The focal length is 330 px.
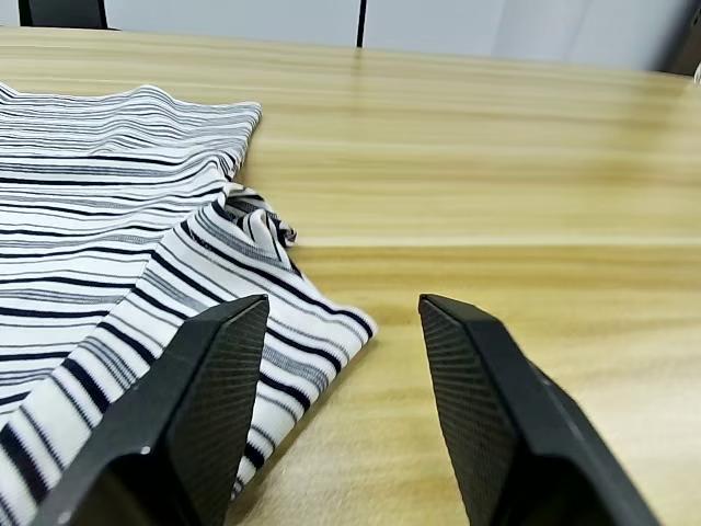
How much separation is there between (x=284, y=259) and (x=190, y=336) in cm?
8.8

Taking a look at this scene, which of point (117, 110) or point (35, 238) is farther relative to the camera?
point (117, 110)

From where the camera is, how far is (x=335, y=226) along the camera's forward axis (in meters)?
0.191

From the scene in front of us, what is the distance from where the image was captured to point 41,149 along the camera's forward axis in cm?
23.6

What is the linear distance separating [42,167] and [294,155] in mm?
167

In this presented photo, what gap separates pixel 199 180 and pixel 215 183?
0.012 m

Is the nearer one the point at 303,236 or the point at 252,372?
the point at 252,372

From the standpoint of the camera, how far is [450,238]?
0.189m

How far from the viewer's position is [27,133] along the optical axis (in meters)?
0.258

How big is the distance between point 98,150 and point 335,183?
174 millimetres

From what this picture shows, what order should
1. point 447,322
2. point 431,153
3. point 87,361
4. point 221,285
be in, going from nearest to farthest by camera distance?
point 447,322 → point 87,361 → point 221,285 → point 431,153

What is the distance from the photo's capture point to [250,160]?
249mm

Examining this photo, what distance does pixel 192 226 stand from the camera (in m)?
0.157

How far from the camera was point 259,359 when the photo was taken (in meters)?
0.102

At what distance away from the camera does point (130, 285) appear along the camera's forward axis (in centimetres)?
14.3

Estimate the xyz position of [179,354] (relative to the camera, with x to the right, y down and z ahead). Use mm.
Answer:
(-33, 13, 64)

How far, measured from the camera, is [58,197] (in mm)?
193

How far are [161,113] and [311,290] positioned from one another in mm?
276

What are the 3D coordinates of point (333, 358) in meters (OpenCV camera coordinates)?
(-0.005, 0.027, 0.123)

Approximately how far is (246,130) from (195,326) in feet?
0.857

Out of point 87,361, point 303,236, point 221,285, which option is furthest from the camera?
point 303,236

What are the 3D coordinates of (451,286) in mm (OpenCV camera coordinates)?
(50, 1, 160)

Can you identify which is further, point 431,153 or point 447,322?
point 431,153
